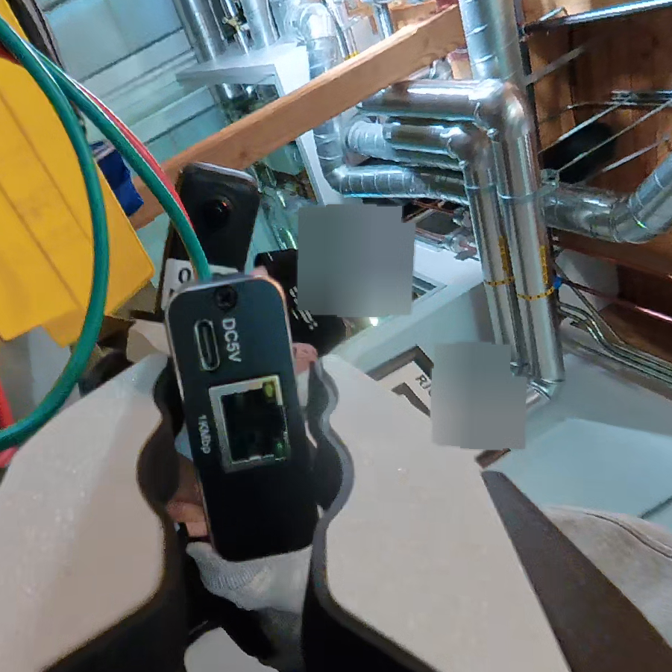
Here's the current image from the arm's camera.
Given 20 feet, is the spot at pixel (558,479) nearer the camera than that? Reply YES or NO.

YES

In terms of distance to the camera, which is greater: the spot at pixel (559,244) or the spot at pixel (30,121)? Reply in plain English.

The spot at pixel (559,244) is further away.

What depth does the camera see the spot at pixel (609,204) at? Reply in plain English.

Close to 9.2 feet.

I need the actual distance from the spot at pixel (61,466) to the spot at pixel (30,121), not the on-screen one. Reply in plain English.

My estimate is 0.9 feet.

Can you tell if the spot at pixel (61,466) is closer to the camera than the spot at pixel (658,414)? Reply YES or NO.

YES

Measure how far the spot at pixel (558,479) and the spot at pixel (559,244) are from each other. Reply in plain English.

About 4.2 feet.

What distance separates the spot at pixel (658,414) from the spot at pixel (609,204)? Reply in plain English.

~3.7 feet

